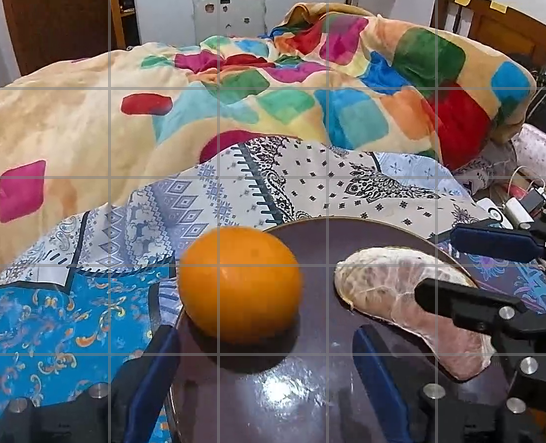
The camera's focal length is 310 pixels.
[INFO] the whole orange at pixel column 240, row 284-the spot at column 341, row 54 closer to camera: whole orange at pixel column 240, row 284
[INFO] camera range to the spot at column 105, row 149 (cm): 34.8
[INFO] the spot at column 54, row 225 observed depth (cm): 30.0
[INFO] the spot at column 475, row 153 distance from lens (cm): 47.0
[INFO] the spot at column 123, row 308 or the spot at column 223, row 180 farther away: spot at column 223, row 180
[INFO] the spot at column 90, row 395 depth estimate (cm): 5.9
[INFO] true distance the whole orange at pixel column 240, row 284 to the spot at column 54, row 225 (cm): 30.2
